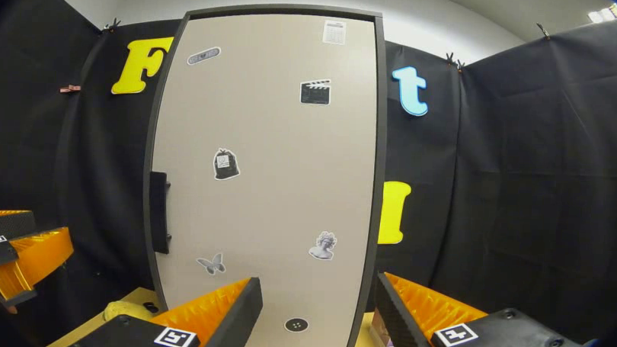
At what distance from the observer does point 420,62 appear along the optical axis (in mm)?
1005

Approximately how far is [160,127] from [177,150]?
0.200 feet

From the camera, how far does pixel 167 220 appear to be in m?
0.355

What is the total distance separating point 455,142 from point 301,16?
89.2cm

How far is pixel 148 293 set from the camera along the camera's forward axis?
0.761m

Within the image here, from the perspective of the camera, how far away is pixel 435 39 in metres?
1.068

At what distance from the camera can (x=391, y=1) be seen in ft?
3.465

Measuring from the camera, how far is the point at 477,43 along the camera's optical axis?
1.104 meters

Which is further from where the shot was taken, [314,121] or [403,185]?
[403,185]

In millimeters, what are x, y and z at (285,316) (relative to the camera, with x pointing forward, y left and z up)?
(363, 43, -288)

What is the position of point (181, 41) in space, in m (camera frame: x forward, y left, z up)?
(0.352, 0.242, 0.280)

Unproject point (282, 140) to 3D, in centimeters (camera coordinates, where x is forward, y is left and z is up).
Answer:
(35.5, 3.9, 5.5)

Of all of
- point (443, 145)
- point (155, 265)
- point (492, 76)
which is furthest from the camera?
point (443, 145)

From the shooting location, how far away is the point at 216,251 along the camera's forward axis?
0.358 metres

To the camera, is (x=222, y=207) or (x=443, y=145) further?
(x=443, y=145)

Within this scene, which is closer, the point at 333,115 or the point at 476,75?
the point at 333,115

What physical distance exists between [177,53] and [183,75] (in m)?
0.063

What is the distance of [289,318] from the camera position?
0.364m

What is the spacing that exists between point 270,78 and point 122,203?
838mm

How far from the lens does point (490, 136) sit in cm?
71.6

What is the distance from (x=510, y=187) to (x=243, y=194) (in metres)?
0.802

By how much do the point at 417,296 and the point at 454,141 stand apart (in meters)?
1.038

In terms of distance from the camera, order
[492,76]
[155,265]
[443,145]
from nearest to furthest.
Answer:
[155,265], [492,76], [443,145]
